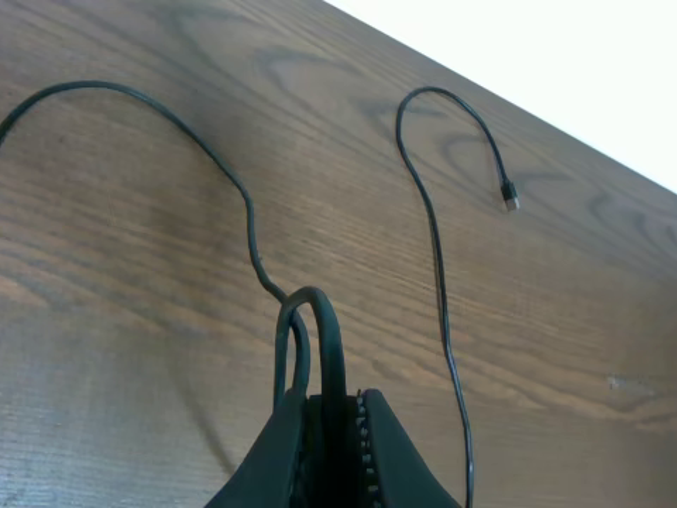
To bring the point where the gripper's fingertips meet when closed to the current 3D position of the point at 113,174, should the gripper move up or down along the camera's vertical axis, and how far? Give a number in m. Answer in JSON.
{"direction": "up", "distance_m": 0.091}

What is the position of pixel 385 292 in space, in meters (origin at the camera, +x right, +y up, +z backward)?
(0.042, -0.035, -0.409)

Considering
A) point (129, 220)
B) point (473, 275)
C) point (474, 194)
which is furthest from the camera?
point (474, 194)

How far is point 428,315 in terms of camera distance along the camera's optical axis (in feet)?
1.39

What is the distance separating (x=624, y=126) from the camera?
574 millimetres

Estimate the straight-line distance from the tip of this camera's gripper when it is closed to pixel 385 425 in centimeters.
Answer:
2.2

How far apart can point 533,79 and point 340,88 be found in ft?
0.79

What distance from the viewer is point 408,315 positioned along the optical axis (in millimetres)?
413

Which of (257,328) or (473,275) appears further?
(473,275)

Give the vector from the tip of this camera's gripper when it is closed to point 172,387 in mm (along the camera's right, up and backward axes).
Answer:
(-112, -57, -216)

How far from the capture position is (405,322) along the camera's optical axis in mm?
411

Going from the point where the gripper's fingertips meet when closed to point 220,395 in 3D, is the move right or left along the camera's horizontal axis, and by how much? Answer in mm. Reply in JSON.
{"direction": "left", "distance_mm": 82}

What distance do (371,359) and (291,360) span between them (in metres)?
0.07

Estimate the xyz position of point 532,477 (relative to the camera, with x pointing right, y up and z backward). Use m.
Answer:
(0.184, -0.212, -0.433)

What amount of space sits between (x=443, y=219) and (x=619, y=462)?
1.080 ft

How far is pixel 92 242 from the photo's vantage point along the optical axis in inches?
12.22

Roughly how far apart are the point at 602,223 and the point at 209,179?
0.50 metres

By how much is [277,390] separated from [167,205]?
0.525 ft

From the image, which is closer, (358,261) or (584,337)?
(358,261)

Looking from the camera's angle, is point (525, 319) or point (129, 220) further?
point (525, 319)

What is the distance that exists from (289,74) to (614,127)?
16.77 inches

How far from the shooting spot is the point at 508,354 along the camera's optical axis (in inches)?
17.99

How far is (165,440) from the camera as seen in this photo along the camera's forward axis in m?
0.30

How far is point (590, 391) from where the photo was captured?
0.50 metres

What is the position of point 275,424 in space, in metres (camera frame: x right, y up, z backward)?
(-0.011, -0.029, -0.077)

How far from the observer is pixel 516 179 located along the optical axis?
52.9cm

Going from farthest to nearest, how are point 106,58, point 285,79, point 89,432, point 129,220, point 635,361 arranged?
point 635,361, point 285,79, point 106,58, point 129,220, point 89,432
